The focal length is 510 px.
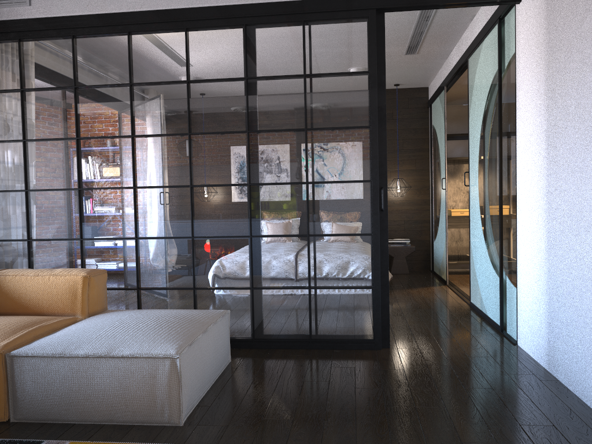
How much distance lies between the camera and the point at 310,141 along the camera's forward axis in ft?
11.9

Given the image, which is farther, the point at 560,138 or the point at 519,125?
the point at 519,125

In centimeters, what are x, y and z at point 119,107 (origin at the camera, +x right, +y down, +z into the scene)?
(-129, -86, 376)

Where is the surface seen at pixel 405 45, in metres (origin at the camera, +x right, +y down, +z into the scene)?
(1.19, -1.95, 5.57)

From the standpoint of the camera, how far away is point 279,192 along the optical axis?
3.65 meters

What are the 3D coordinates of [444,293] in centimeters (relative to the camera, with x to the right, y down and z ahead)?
(166, 77, 572)

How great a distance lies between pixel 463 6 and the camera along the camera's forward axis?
350 cm

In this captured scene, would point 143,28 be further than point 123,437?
Yes

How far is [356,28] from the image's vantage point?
3545mm

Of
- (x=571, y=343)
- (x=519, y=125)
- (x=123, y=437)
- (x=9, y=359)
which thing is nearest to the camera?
(x=123, y=437)

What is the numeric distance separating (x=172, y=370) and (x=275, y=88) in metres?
2.09

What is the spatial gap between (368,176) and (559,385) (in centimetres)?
172

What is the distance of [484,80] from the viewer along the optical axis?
4392 mm

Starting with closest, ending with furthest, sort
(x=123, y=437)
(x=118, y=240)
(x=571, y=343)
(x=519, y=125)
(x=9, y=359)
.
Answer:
(x=123, y=437), (x=9, y=359), (x=571, y=343), (x=519, y=125), (x=118, y=240)

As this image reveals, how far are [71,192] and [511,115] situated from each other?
331 centimetres

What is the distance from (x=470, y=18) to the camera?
15.7ft

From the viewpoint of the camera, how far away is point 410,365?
10.7 ft

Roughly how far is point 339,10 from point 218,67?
0.93 meters

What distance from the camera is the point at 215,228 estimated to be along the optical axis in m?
3.72

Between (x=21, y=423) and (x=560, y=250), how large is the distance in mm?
2969

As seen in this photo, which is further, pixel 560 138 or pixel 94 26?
pixel 94 26

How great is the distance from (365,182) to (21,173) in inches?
101

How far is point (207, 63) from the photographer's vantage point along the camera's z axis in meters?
3.67
